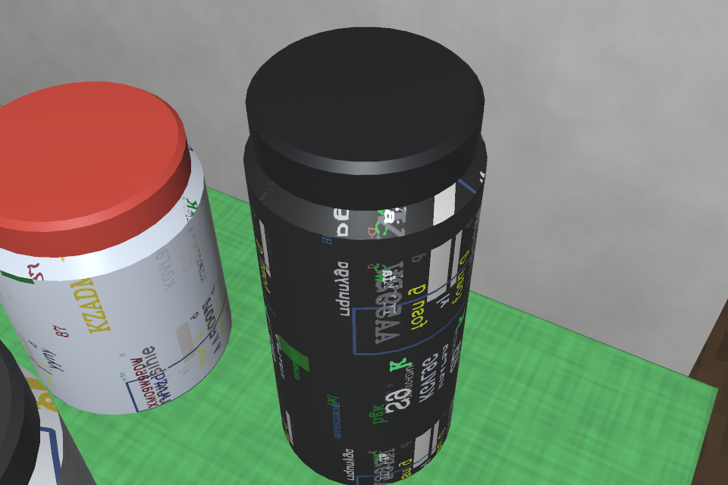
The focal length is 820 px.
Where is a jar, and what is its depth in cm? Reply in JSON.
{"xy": [365, 242], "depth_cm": 19.0}
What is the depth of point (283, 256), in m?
0.205
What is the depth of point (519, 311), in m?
0.339
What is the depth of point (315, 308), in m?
0.213
